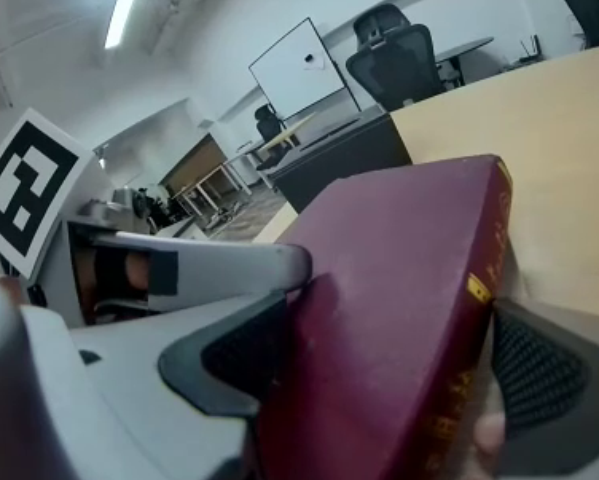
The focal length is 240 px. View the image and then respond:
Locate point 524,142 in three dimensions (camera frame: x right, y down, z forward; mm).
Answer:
(267, -108, 187)

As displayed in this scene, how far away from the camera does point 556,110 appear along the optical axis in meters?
0.171

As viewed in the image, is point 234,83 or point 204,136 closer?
point 234,83

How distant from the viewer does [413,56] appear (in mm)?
890

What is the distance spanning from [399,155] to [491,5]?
97.44 inches

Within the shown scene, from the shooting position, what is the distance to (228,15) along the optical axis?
8.192 ft

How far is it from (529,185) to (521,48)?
2558 millimetres

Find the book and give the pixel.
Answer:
(394, 292)

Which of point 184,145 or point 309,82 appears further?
point 184,145

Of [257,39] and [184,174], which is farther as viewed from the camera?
[184,174]

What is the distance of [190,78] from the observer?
3.722 metres

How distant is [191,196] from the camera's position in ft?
18.305

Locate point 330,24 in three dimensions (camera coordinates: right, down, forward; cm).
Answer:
(15.7, -228.4, 196.1)

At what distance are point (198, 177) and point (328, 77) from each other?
4351mm

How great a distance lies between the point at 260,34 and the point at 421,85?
8.578ft

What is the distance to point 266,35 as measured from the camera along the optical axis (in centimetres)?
246.3

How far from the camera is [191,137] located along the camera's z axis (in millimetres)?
4715

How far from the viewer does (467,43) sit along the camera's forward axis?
131.9 centimetres
